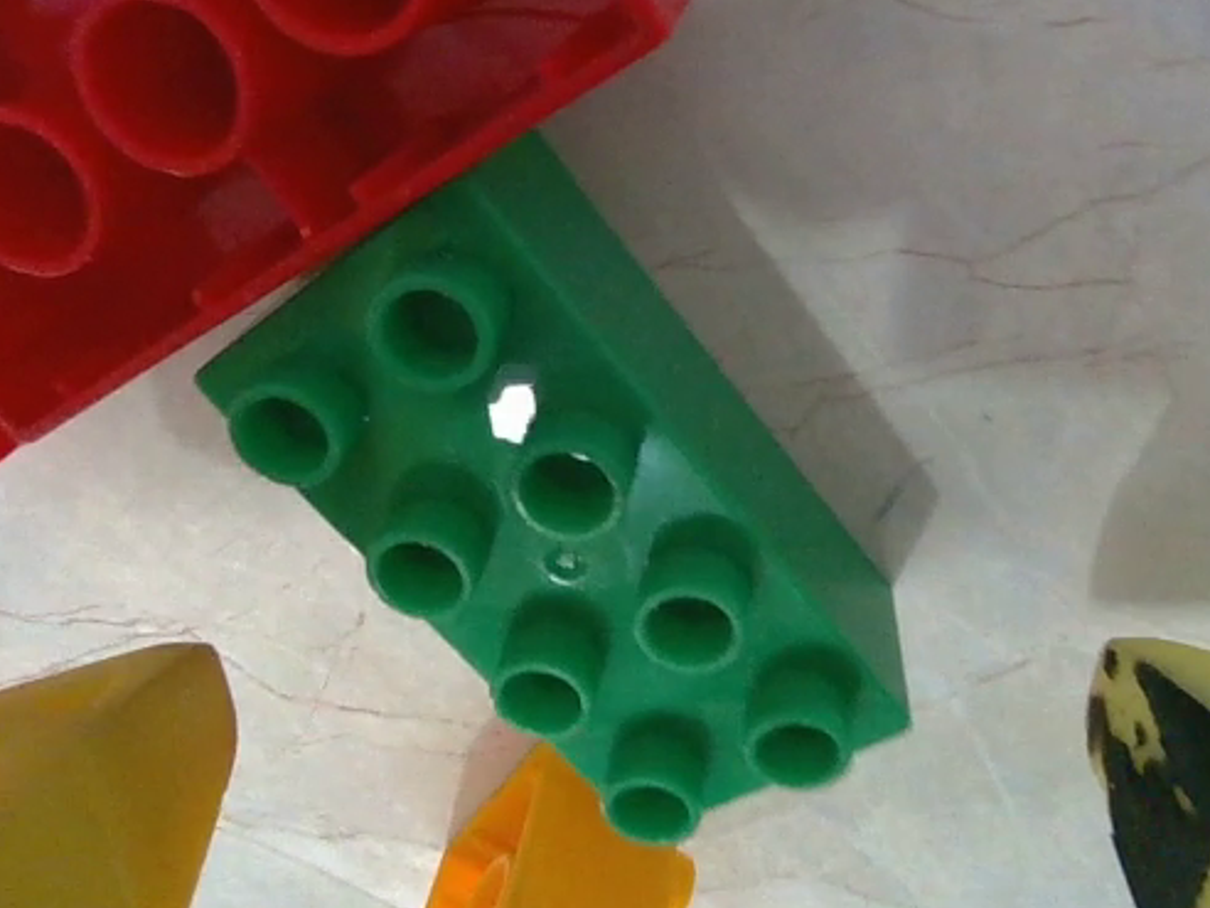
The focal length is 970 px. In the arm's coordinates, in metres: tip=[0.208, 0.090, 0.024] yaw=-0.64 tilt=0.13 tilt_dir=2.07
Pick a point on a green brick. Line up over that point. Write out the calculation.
Green brick: pixel (557, 547)
Spot straight below the gripper: (658, 692)
Offset right in the image ≈ -0.008 m
Offset up in the image ≈ 0.019 m
Image right, in the arm's axes = (cos(yaw), sin(yaw)) = (cos(-0.64), sin(-0.64)) = (0.802, -0.597)
Image up, in the arm's axes = (-sin(yaw), cos(yaw)) = (0.597, 0.802)
Move = offset right × image right + offset up × image up = -0.008 × (0.802, -0.597) + 0.019 × (0.597, 0.802) = (0.005, 0.020) m
New position = tip + move = (0.208, 0.090) + (0.005, 0.020) = (0.213, 0.110) m
Length of the move = √(0.005² + 0.020²) = 0.021 m
Already lined up (within 0.02 m)? 0.021 ≥ 0.02, so no
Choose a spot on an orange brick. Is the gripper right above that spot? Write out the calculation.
Orange brick: pixel (566, 855)
Spot straight below the gripper: (658, 692)
Offset right in the image ≈ -0.011 m
Offset up in the image ≈ -0.026 m
Image right, in the arm's axes = (cos(yaw), sin(yaw)) = (cos(-0.64), sin(-0.64)) = (0.802, -0.597)
Image up, in the arm's axes = (-sin(yaw), cos(yaw)) = (0.597, 0.802)
Move = offset right × image right + offset up × image up = -0.011 × (0.802, -0.597) + (-0.026) × (0.597, 0.802) = (-0.024, -0.014) m
New position = tip + move = (0.208, 0.090) + (-0.024, -0.014) = (0.184, 0.076) m
Length of the move = √((-0.024)² + (-0.014)²) = 0.028 m
Lined up (within 0.02 m)? 0.028 ≥ 0.02, so no
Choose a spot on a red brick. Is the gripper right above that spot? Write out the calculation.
Red brick: pixel (239, 55)
Spot straight below the gripper: (658, 692)
Offset right in the image ≈ -0.028 m
Offset up in the image ≈ 0.060 m
Image right, in the arm's axes = (cos(yaw), sin(yaw)) = (cos(-0.64), sin(-0.64)) = (0.802, -0.597)
Image up, in the arm's axes = (-sin(yaw), cos(yaw)) = (0.597, 0.802)
Move = offset right × image right + offset up × image up = -0.028 × (0.802, -0.597) + 0.060 × (0.597, 0.802) = (0.013, 0.065) m
New position = tip + move = (0.208, 0.090) + (0.013, 0.065) = (0.221, 0.155) m
Length of the move = √(0.013² + 0.065²) = 0.066 m
Lined up (within 0.02 m)? 0.066 ≥ 0.02, so no
